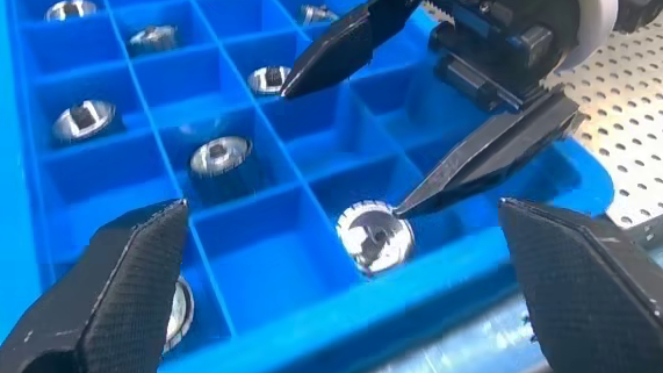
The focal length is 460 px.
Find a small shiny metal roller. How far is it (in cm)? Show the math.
Location: (76, 7)
Opposite edges: (46, 13), (95, 4)
Span in the image = sqrt((95 - 46)^2 + (13 - 4)^2) = 50 px
Actual span: about 3.2 cm
Distance from the camera = focal length * actual span / span in the image = 460 * 3.2 / 50 = 29.4 cm
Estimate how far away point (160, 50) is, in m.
0.288
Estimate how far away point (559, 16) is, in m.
0.172
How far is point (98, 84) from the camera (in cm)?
25.4
